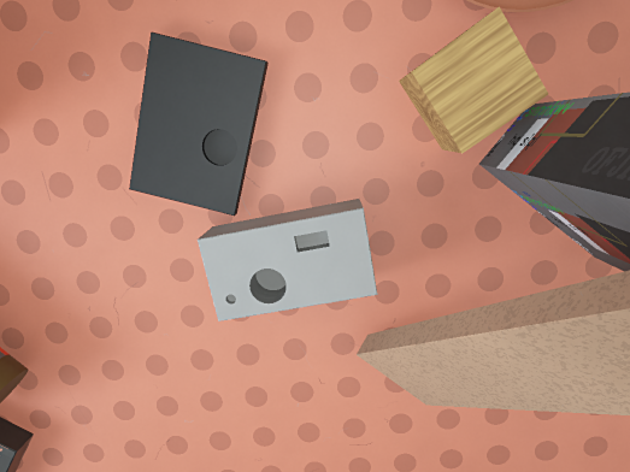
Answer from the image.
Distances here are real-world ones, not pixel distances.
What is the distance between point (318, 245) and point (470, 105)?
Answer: 4 inches
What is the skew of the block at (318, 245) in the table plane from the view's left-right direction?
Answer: 11 deg
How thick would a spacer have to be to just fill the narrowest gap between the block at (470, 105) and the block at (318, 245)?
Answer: 2 inches
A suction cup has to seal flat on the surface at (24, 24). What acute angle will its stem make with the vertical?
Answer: 0 deg
